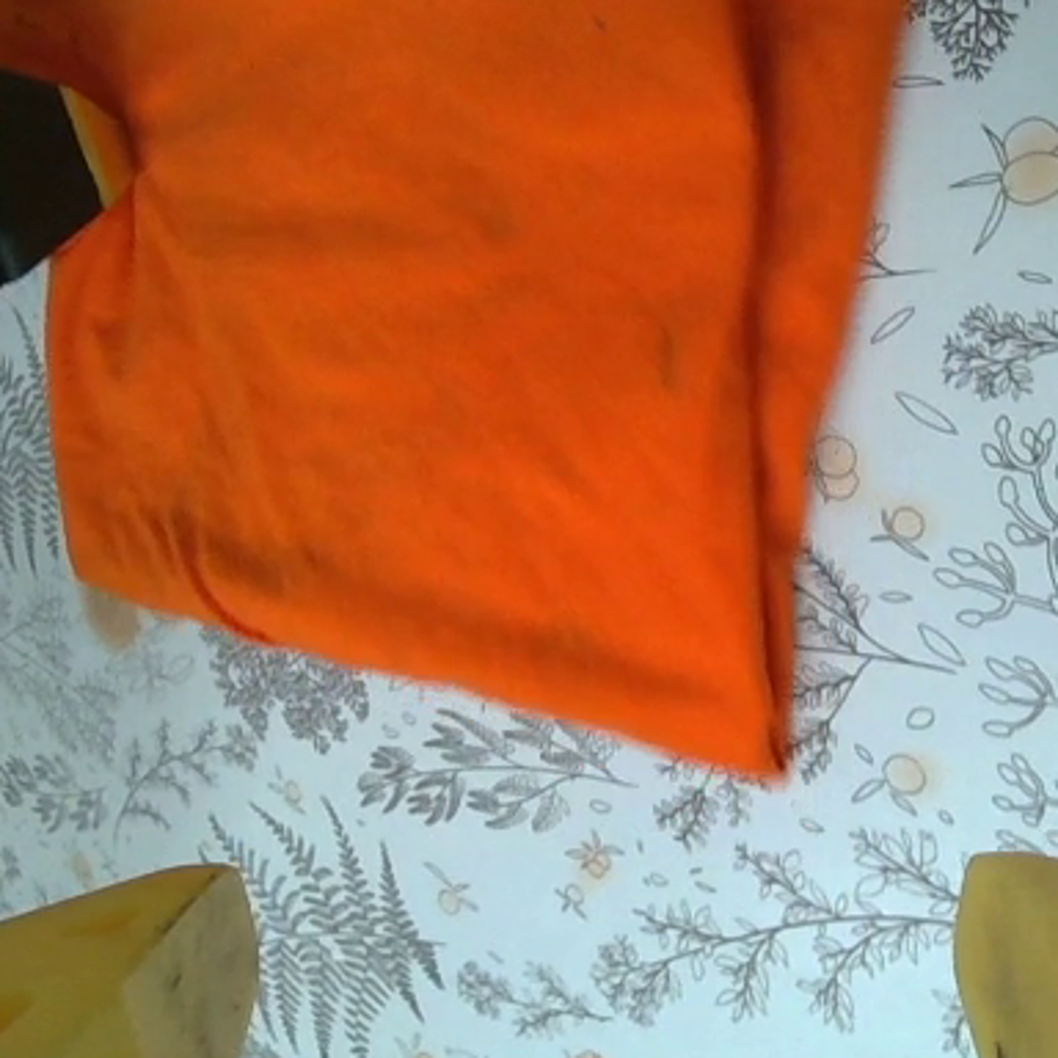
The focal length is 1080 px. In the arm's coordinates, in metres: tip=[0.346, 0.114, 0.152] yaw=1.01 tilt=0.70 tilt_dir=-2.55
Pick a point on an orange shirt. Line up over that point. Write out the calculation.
Orange shirt: at (450, 282)
Spot straight below the gripper: (1049, 575)
Gap right in the image: about -0.138 m
Gap up in the image: about 0.058 m
Image right, in the arm's axes = (cos(yaw), sin(yaw)) = (cos(1.01), sin(1.01)) = (0.532, 0.847)
Image up, in the arm's axes = (-sin(yaw), cos(yaw)) = (-0.847, 0.532)
Move = gap right * image right + gap up * image up = -0.138 * (0.532, 0.847) + 0.058 * (-0.847, 0.532) = (-0.123, -0.086) m
Target = tip + move = (0.346, 0.114) + (-0.123, -0.086) = (0.223, 0.028) m
Length of the move = sqrt((-0.123)^2 + (-0.086)^2) = 0.150 m
Lined up before moving (within 0.02 m)? 0.150 >= 0.02, so no
